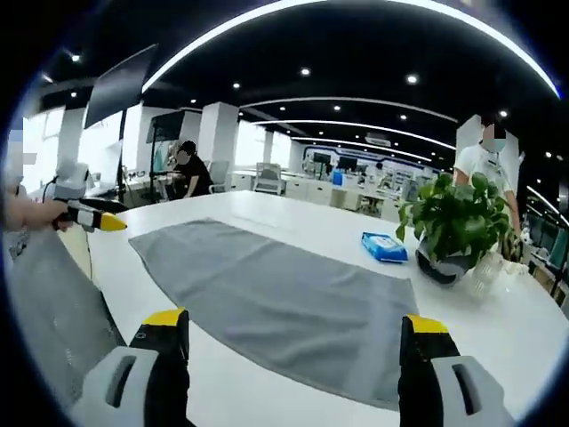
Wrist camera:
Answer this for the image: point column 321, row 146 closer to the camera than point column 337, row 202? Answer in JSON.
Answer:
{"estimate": false}
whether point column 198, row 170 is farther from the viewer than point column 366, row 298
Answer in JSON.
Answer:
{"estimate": true}
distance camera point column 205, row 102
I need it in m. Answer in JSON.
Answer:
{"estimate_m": 3.38}
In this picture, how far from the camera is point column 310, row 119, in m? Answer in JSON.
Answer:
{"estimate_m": 4.97}
